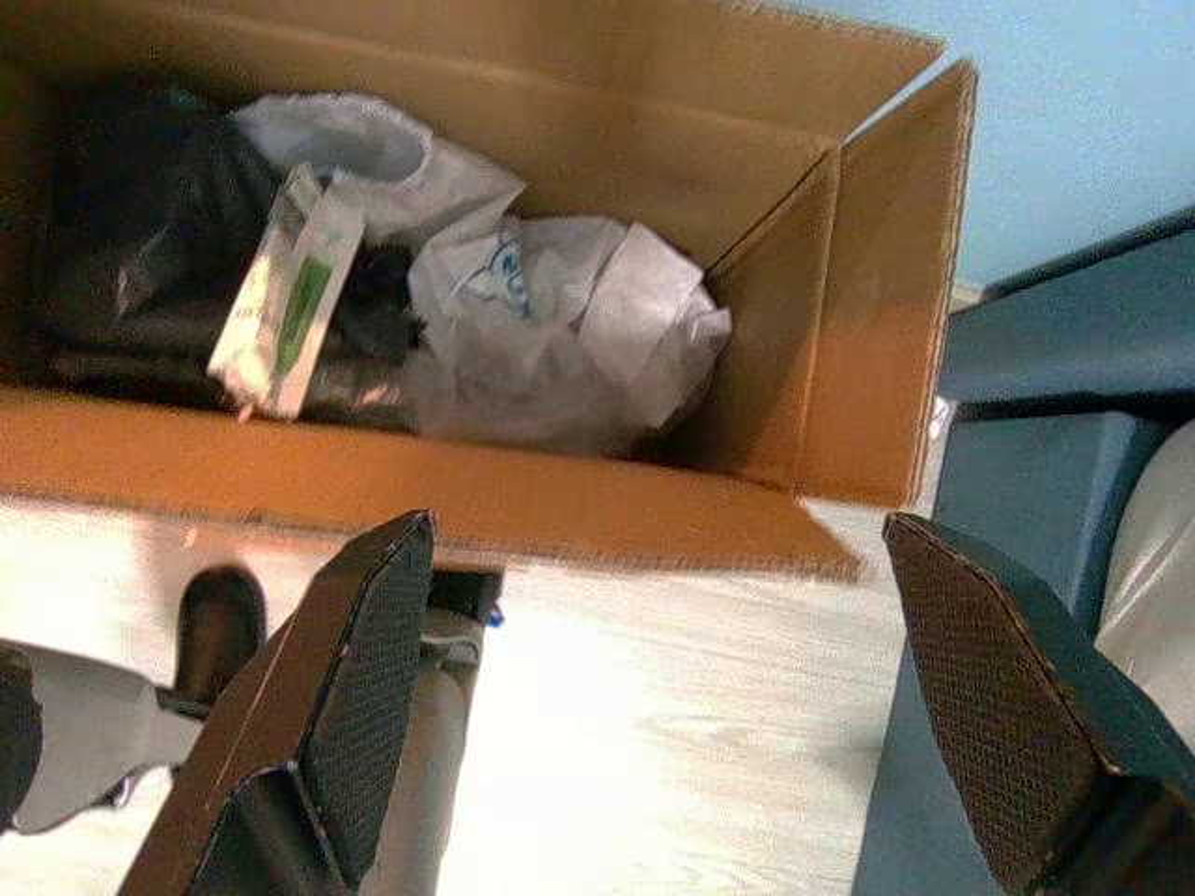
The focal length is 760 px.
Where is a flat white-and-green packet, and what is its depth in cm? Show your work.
Position in the image: (284, 288)
Edges: (246, 273), (334, 309)
Size in the image = √((334 - 246)² + (309 - 273)²) = 95 px
True size ≈ 5.0 cm
Distance from the camera = focal length · true size / size in the image = 760 · 5.0 / 95 = 40.0 cm
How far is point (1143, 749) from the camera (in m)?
0.066
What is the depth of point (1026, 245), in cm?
56.1
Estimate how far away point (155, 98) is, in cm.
38.3
